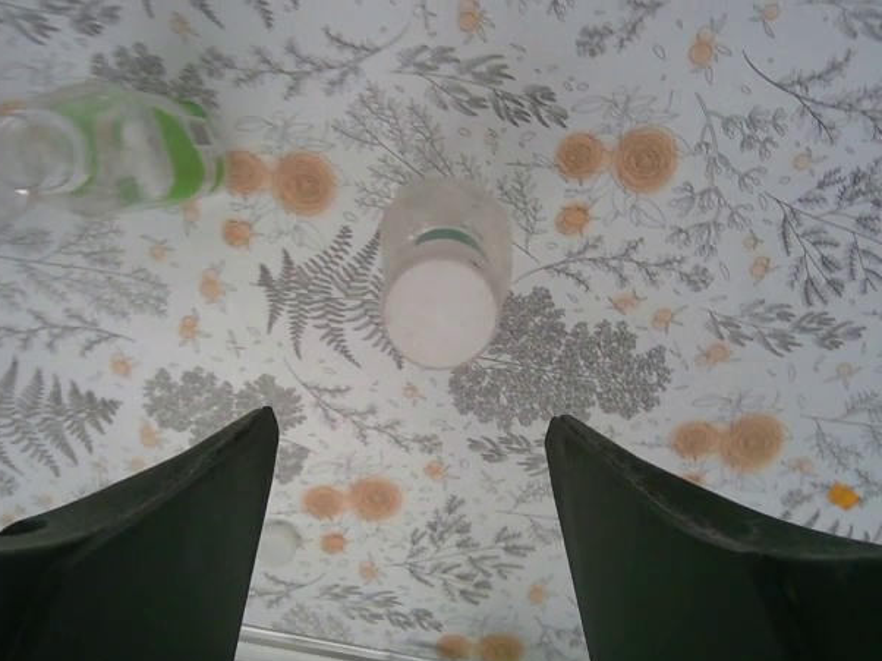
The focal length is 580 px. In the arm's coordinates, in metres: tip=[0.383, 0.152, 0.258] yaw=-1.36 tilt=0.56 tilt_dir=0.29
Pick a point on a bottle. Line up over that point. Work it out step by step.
Bottle: at (447, 255)
Going straight down, the gripper lands at: (417, 366)
Gap right in the image ≈ 0.009 m
Gap up in the image ≈ 0.036 m
Image right, in the arm's axes = (cos(yaw), sin(yaw)) = (cos(-1.36), sin(-1.36)) = (0.209, -0.978)
Image up, in the arm's axes = (-sin(yaw), cos(yaw)) = (0.978, 0.209)
Move = gap right × image right + gap up × image up = 0.009 × (0.209, -0.978) + 0.036 × (0.978, 0.209) = (0.037, -0.001) m
New position = tip + move = (0.383, 0.152) + (0.037, -0.001) = (0.420, 0.151) m
Length of the move = √(0.037² + (-0.001)²) = 0.037 m
Lined up before moving (within 0.02 m)? 0.037 ≥ 0.02, so no
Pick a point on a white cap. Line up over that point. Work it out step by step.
White cap: at (440, 305)
Going straight down, the gripper lands at: (417, 366)
Gap right in the image ≈ 0.006 m
Gap up in the image ≈ 0.020 m
Image right, in the arm's axes = (cos(yaw), sin(yaw)) = (cos(-1.36), sin(-1.36)) = (0.209, -0.978)
Image up, in the arm's axes = (-sin(yaw), cos(yaw)) = (0.978, 0.209)
Move = gap right × image right + gap up × image up = 0.006 × (0.209, -0.978) + 0.020 × (0.978, 0.209) = (0.021, -0.002) m
New position = tip + move = (0.383, 0.152) + (0.021, -0.002) = (0.404, 0.150) m
Length of the move = √(0.021² + (-0.002)²) = 0.021 m
Lined up before moving (within 0.02 m)? 0.021 ≥ 0.02, so no
